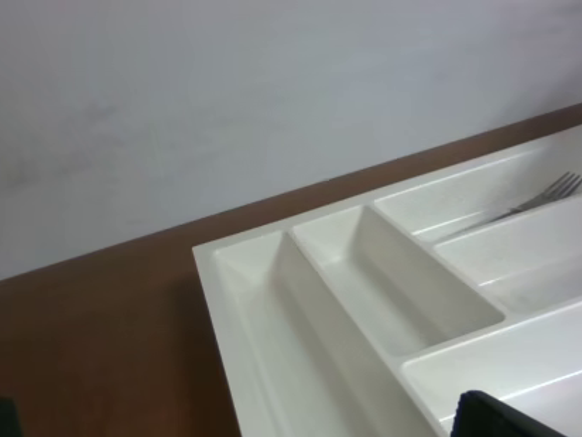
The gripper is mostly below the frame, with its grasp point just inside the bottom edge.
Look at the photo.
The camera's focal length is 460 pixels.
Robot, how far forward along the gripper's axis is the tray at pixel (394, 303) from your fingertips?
10.0 inches
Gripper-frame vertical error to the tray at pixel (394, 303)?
down by 5.2 inches
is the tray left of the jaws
no
